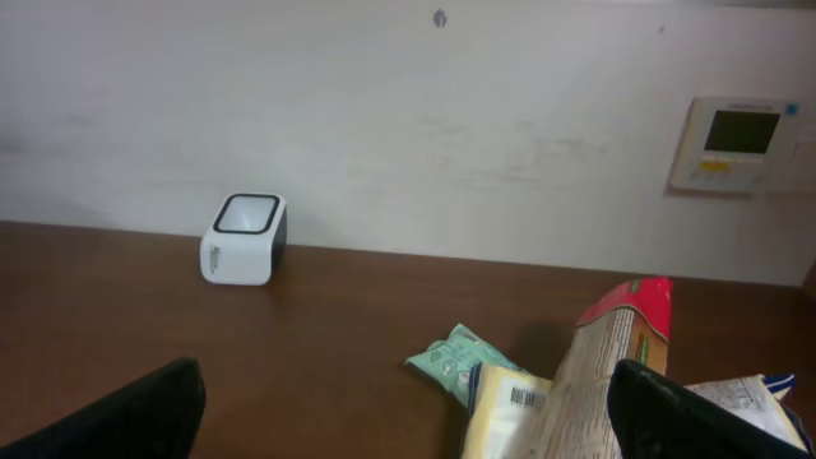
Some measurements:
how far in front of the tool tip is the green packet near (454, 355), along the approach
223 mm forward.
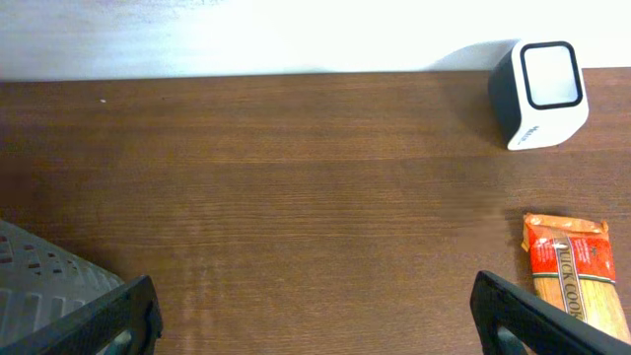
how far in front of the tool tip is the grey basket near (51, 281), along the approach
93 mm forward.
